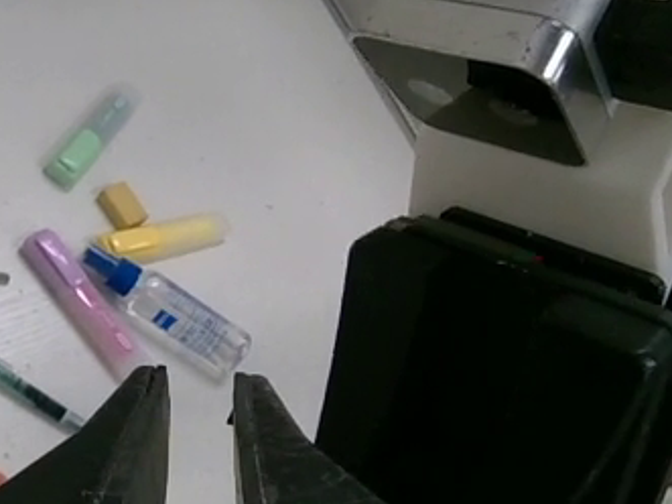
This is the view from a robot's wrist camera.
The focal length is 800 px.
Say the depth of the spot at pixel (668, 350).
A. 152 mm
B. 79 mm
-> A
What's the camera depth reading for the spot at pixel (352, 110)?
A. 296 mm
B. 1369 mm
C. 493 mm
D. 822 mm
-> D
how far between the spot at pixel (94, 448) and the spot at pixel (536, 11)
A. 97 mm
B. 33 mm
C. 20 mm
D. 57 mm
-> A
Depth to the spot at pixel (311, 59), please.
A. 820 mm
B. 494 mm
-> A
